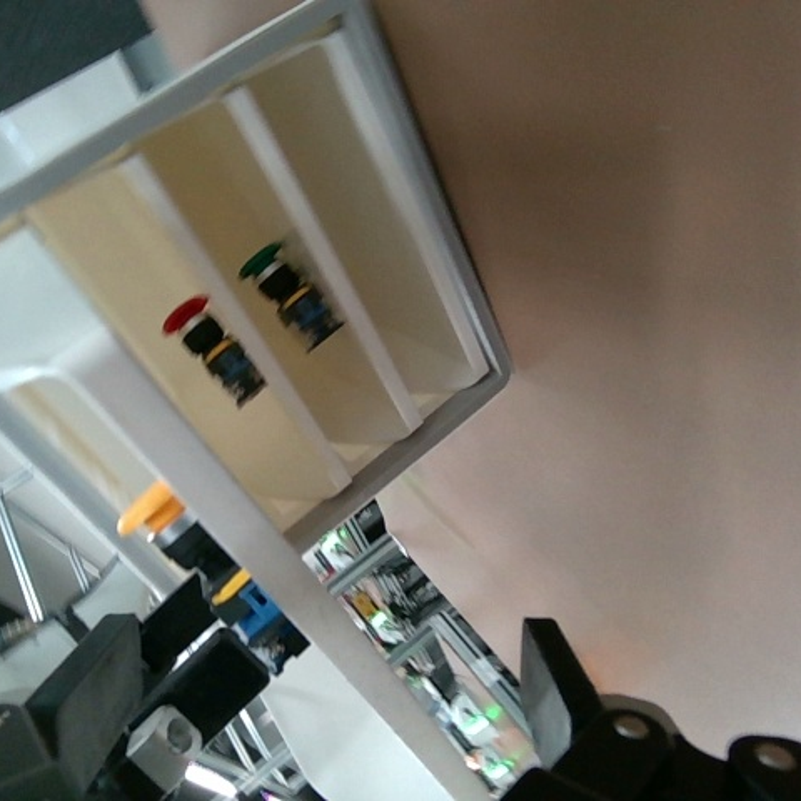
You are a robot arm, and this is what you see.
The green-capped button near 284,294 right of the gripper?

No

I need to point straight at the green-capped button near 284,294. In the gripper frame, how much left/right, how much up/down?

Left by 5.2 centimetres, up by 11.6 centimetres

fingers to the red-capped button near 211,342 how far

30.8 centimetres

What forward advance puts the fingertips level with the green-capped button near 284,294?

31.1 centimetres

